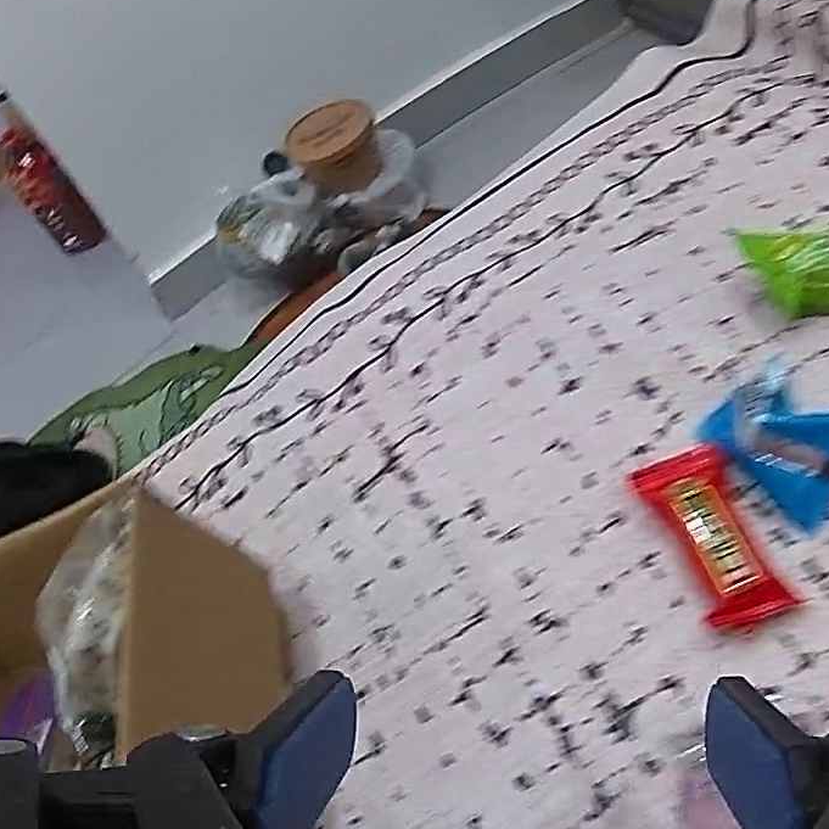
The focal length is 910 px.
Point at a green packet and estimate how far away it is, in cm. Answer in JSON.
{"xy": [816, 272], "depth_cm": 32.2}
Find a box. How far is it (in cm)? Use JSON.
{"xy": [207, 628], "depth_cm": 28.7}
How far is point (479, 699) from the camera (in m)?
0.309
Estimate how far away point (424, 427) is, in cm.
38.2
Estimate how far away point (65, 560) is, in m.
0.276
